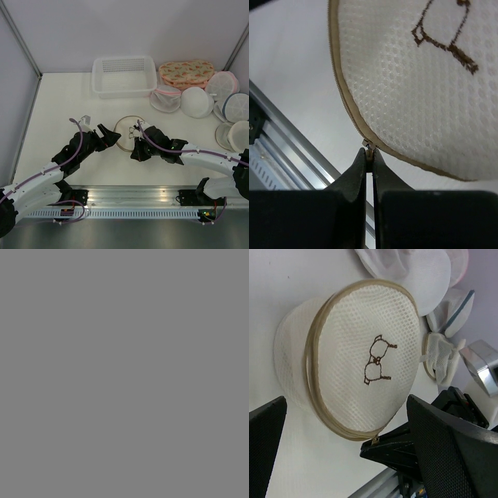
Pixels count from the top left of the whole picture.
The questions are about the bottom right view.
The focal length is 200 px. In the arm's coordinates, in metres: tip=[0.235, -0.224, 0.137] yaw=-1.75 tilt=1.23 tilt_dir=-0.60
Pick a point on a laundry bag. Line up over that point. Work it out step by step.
Laundry bag: at (370, 353)
Going straight down, the gripper lands at: (259, 402)
Error right in the image ≈ 0.059 m
Error up in the image ≈ 0.050 m
Image right, in the arm's axes = (cos(yaw), sin(yaw)) = (cos(-1.75), sin(-1.75)) = (-0.178, -0.984)
Image up, in the arm's axes = (-sin(yaw), cos(yaw)) = (0.984, -0.178)
Move = error right · image right + error up · image up = 0.059 · (-0.178, -0.984) + 0.050 · (0.984, -0.178) = (0.039, -0.067) m
Goal = tip + move = (0.235, -0.224) + (0.039, -0.067) = (0.274, -0.291) m
Length of the move = √(0.039² + (-0.067)²) = 0.078 m
Lined up to begin with (within 0.02 m)? 0.078 ≥ 0.02, so no
